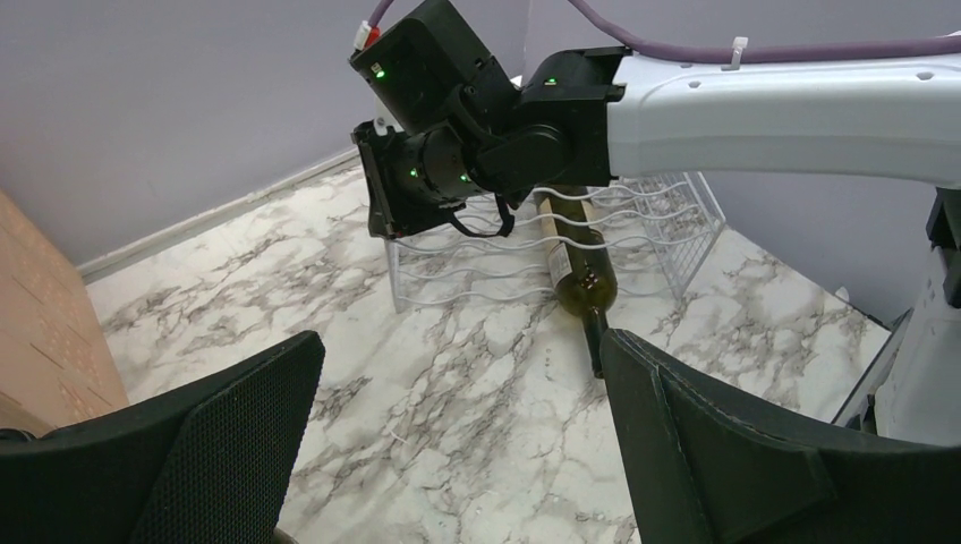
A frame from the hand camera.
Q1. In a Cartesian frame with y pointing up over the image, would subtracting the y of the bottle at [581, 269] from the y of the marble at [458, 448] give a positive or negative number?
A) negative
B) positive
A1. A

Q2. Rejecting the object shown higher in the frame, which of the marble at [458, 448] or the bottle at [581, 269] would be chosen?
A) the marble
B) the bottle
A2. A

